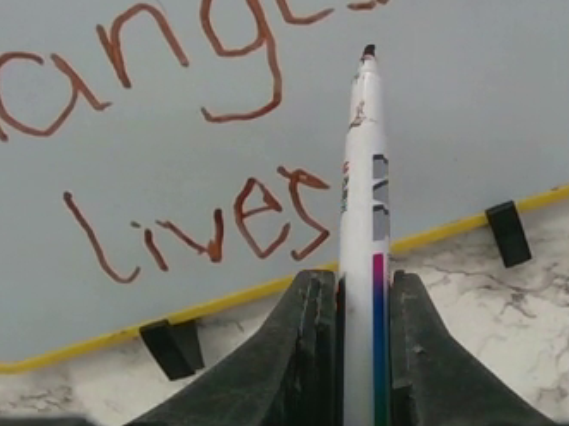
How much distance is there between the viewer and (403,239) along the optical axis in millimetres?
323

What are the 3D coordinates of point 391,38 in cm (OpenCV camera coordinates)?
(4.0, -6.5, 27.4)

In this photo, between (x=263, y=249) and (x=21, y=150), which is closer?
(x=21, y=150)

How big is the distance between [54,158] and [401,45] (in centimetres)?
14.0

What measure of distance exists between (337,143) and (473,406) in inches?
8.78

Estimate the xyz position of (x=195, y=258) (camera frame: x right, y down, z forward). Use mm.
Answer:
(-37, 19, 328)

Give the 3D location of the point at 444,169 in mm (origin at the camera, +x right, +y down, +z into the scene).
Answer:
(67, -18, 304)

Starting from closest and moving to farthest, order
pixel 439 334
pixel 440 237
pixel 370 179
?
pixel 439 334 < pixel 370 179 < pixel 440 237

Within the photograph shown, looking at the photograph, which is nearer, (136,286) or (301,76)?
(301,76)

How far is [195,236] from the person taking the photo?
32.2 cm

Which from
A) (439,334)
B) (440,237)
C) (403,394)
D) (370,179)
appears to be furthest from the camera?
(440,237)

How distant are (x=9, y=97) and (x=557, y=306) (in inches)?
9.46

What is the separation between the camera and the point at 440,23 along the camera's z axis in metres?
0.27

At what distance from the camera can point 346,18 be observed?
27.0 cm

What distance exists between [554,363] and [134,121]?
8.00 inches

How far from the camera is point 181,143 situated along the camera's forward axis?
0.30 m

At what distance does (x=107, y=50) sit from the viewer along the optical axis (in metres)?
0.28

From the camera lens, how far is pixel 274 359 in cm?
9.9

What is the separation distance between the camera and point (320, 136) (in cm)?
29.6

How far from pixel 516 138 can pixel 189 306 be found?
0.526 ft

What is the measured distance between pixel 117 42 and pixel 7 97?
4.7 cm

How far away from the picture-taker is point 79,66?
28.1 cm

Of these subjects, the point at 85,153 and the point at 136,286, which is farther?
the point at 136,286
